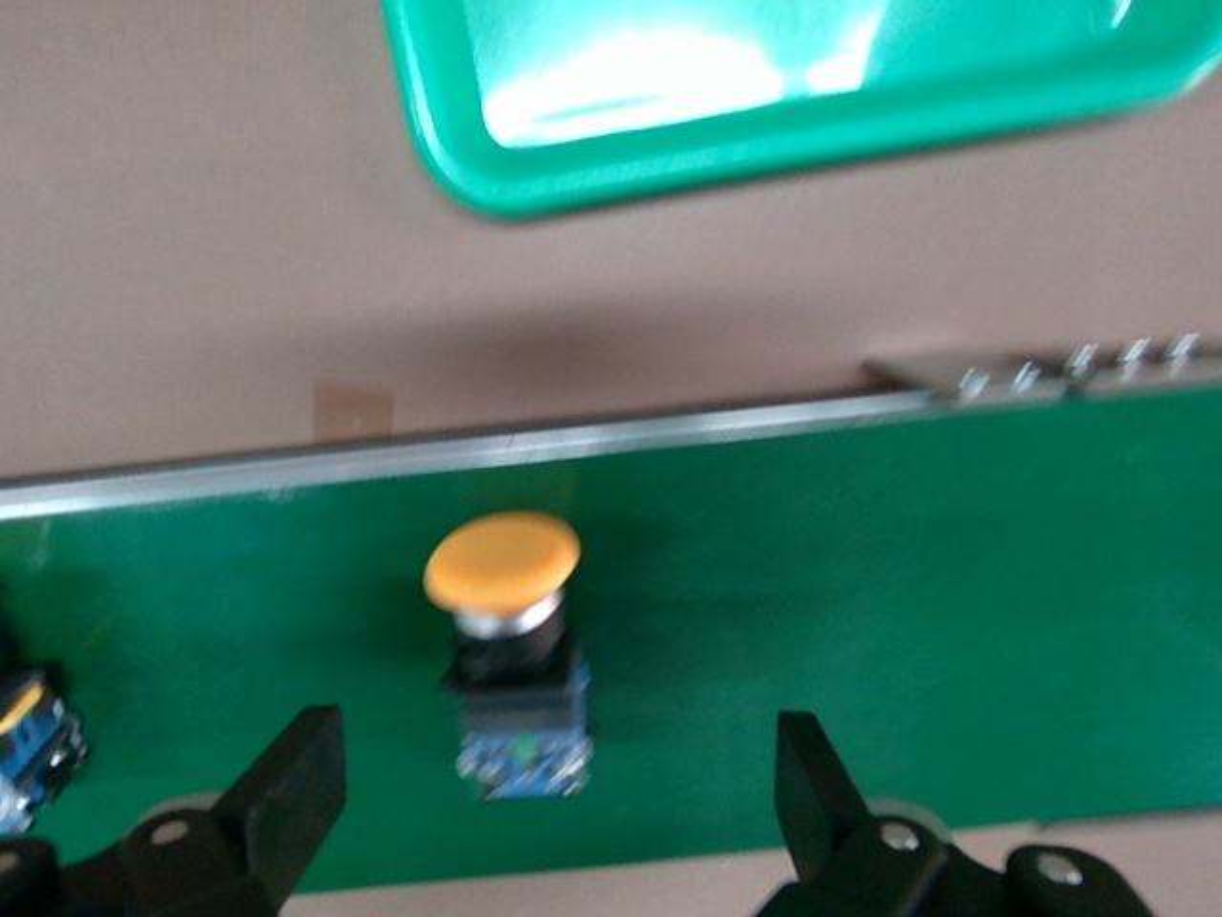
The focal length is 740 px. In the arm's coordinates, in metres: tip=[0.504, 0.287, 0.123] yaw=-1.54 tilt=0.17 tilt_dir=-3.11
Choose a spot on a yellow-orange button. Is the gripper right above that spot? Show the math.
Yellow-orange button: pixel (503, 562)
Spot straight below the gripper: (576, 612)
Gap right in the image ≈ -0.017 m
Gap up in the image ≈ 0.024 m
Image right, in the arm's axes = (cos(yaw), sin(yaw)) = (cos(-1.54), sin(-1.54)) = (0.031, -1.000)
Image up, in the arm's axes = (-sin(yaw), cos(yaw)) = (1.000, 0.031)
Move = gap right × image right + gap up × image up = -0.017 × (0.031, -1.000) + 0.024 × (1.000, 0.031) = (0.023, 0.018) m
New position = tip + move = (0.504, 0.287) + (0.023, 0.018) = (0.527, 0.305) m
Length of the move = √(0.023² + 0.018²) = 0.029 m
Lined up (within 0.02 m)? 0.029 ≥ 0.02, so no
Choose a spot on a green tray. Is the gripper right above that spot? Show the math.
Green tray: pixel (545, 104)
Spot straight below the gripper: (576, 612)
Gap right in the image ≈ -0.008 m
Gap up in the image ≈ 0.149 m
Image right, in the arm's axes = (cos(yaw), sin(yaw)) = (cos(-1.54), sin(-1.54)) = (0.031, -1.000)
Image up, in the arm's axes = (-sin(yaw), cos(yaw)) = (1.000, 0.031)
Move = gap right × image right + gap up × image up = -0.008 × (0.031, -1.000) + 0.149 × (1.000, 0.031) = (0.149, 0.013) m
New position = tip + move = (0.504, 0.287) + (0.149, 0.013) = (0.653, 0.300) m
Length of the move = √(0.149² + 0.013²) = 0.150 m
Lined up (within 0.02 m)? 0.150 ≥ 0.02, so no
